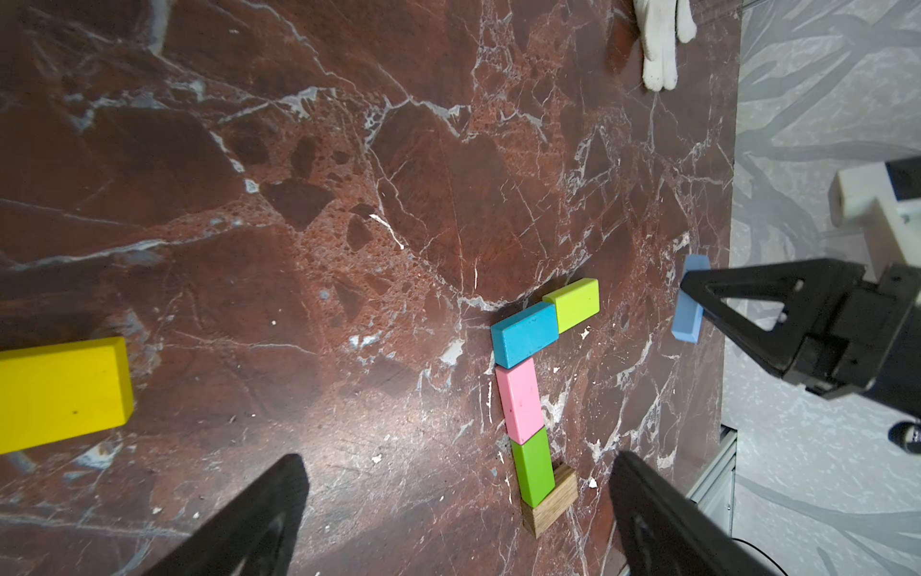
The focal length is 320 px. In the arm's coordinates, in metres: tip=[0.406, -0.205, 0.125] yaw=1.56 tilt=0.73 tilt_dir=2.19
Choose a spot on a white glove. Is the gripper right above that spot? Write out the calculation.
White glove: at (661, 44)
Where the gripper would land: (345, 370)
Gap right in the image ≈ 0.329 m
Gap up in the image ≈ 0.271 m
Image right, in the arm's axes = (cos(yaw), sin(yaw)) = (cos(1.56), sin(1.56)) = (0.011, 1.000)
Image up, in the arm's axes = (-sin(yaw), cos(yaw)) = (-1.000, 0.011)
Move = gap right × image right + gap up × image up = 0.329 × (0.011, 1.000) + 0.271 × (-1.000, 0.011) = (-0.267, 0.332) m
Goal = tip + move = (0.406, -0.205) + (-0.267, 0.332) = (0.139, 0.127) m
Length of the move = √((-0.267)² + 0.332²) = 0.426 m
Lined up (within 0.02 m)? 0.426 ≥ 0.02, so no
